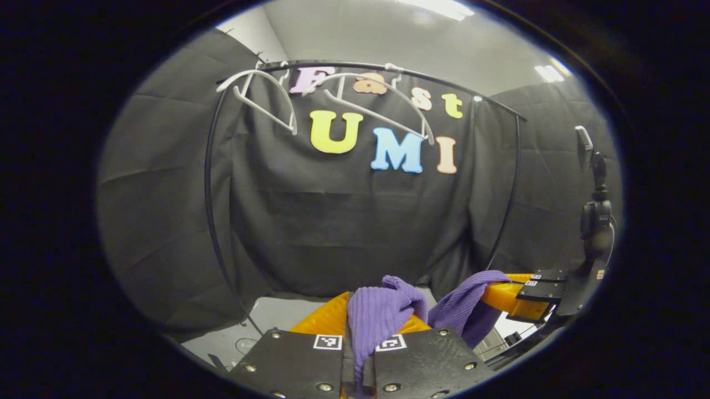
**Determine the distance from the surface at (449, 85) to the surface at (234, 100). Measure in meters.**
around 1.228 meters

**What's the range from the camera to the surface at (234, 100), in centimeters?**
around 78.8 centimeters

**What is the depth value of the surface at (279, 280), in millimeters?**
around 1063 millimeters

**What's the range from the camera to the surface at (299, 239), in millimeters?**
around 996 millimeters

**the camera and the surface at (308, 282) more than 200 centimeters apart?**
no

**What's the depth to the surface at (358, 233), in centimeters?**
around 102.2 centimeters

